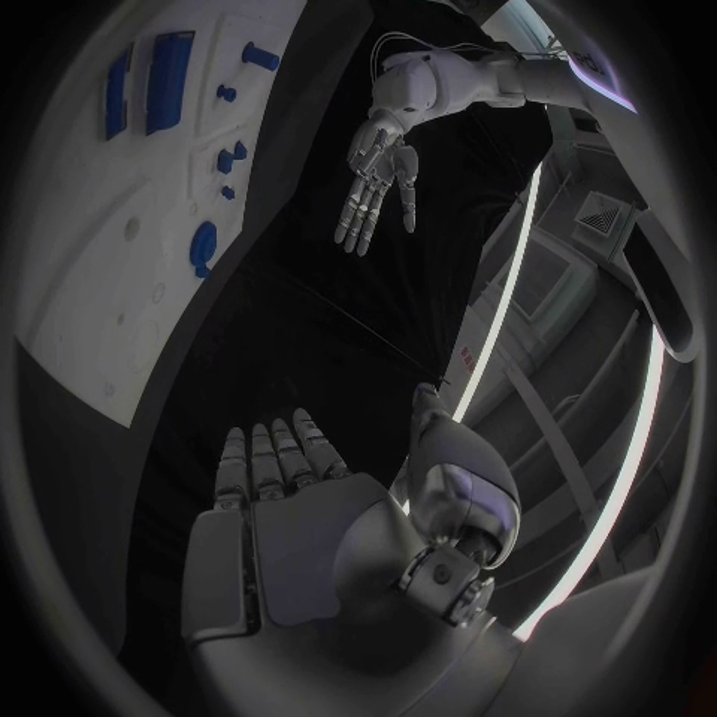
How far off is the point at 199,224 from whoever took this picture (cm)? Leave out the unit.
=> 16.2
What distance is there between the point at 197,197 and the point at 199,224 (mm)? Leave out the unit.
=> 29
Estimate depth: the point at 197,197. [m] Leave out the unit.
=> 0.139
